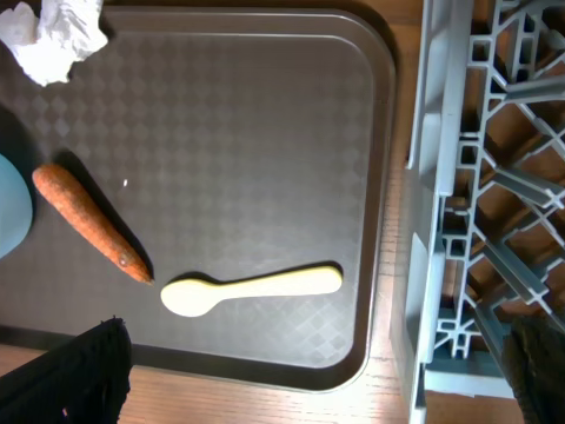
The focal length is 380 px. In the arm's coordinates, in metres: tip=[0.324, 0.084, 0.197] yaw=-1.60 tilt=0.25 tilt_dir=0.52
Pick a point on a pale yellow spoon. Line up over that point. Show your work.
Pale yellow spoon: pixel (190, 296)
Where the gripper would land: (348, 200)
Gap right in the image ≈ -0.132 m
Gap up in the image ≈ -0.087 m
Image right, in the arm's axes = (cos(yaw), sin(yaw)) = (cos(-1.60), sin(-1.60)) = (-0.029, -1.000)
Image up, in the arm's axes = (-sin(yaw), cos(yaw)) = (1.000, -0.029)
Move = gap right · image right + gap up · image up = -0.132 · (-0.029, -1.000) + (-0.087) · (1.000, -0.029) = (-0.083, 0.135) m
Target = tip + move = (0.324, 0.084) + (-0.083, 0.135) = (0.241, 0.219) m
Length of the move = √((-0.083)² + 0.135²) = 0.158 m
Lined up before moving (within 0.02 m)? 0.158 ≥ 0.02, so no
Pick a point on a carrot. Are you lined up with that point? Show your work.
Carrot: pixel (61, 190)
Where the gripper would land: (348, 200)
Gap right in the image ≈ -0.224 m
Gap up in the image ≈ 0.005 m
Image right, in the arm's axes = (cos(yaw), sin(yaw)) = (cos(-1.60), sin(-1.60)) = (-0.029, -1.000)
Image up, in the arm's axes = (-sin(yaw), cos(yaw)) = (1.000, -0.029)
Move = gap right · image right + gap up · image up = -0.224 · (-0.029, -1.000) + 0.005 · (1.000, -0.029) = (0.011, 0.224) m
Target = tip + move = (0.324, 0.084) + (0.011, 0.224) = (0.335, 0.308) m
Length of the move = √(0.011² + 0.224²) = 0.224 m
Lined up (within 0.02 m)? 0.224 ≥ 0.02, so no
